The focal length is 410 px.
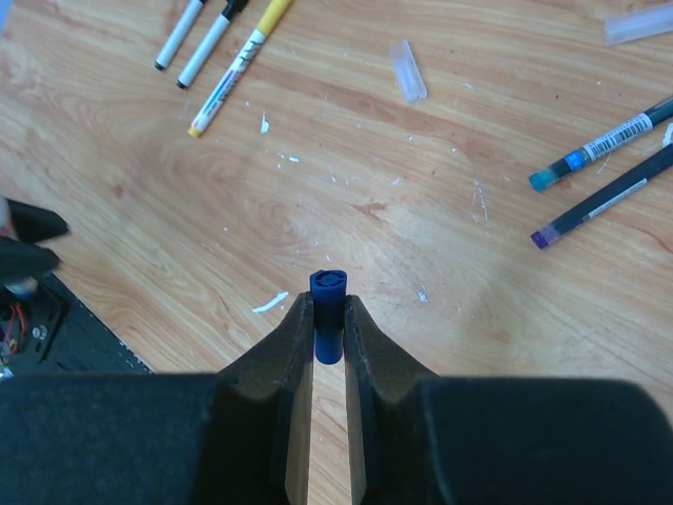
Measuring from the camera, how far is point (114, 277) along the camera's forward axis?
14.98 inches

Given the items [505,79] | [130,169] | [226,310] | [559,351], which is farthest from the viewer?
[130,169]

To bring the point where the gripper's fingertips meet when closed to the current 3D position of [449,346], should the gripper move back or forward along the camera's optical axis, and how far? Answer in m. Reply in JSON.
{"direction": "forward", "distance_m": 0.090}

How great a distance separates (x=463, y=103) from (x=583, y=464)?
0.826 feet

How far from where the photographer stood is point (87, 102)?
430 mm

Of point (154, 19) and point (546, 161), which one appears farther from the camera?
point (154, 19)

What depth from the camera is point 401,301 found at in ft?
0.835

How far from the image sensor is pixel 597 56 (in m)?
0.219

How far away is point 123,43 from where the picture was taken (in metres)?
0.413

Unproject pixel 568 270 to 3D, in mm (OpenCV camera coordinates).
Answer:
(125, 11, 215)

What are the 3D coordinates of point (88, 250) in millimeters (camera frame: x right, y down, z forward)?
(-243, 1, 402)

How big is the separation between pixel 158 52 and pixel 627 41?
37.4 centimetres

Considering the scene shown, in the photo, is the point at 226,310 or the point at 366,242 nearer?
the point at 366,242

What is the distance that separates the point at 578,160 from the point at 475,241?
0.067m

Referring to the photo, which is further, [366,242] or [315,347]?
[366,242]

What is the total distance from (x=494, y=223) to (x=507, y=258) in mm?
21

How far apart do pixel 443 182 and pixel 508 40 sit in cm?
9.2

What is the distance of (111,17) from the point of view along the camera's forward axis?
42.7 centimetres

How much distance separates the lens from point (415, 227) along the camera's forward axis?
0.255 m

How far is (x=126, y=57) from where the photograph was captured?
40.7 cm

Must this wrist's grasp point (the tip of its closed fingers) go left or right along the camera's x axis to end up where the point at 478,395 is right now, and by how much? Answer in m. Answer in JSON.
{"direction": "right", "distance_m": 0.018}

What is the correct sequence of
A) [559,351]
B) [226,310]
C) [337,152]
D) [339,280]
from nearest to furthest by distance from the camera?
[339,280] < [559,351] < [337,152] < [226,310]

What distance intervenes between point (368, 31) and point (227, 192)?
15.9 cm

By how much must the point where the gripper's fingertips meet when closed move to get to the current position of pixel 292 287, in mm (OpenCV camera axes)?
(-23, 7, 142)

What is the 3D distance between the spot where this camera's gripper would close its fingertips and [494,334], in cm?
12.8

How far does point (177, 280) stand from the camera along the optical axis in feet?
1.127

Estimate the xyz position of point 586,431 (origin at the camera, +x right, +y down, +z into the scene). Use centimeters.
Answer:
(1.9, 1.4, 3.1)
